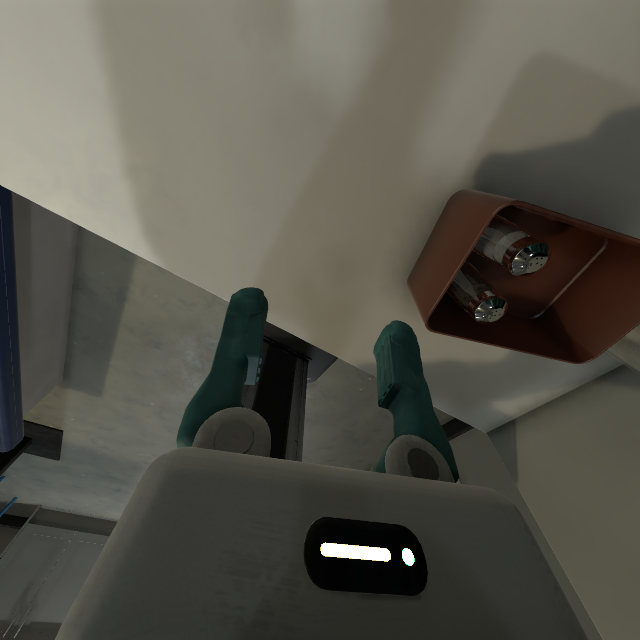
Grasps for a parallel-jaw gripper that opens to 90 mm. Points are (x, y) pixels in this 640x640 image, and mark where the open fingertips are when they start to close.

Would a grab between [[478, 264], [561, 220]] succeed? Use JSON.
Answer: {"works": false, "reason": "blocked"}

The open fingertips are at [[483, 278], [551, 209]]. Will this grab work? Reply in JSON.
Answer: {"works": false, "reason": "blocked"}

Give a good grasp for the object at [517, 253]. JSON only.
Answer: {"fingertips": [[476, 256], [552, 234]]}

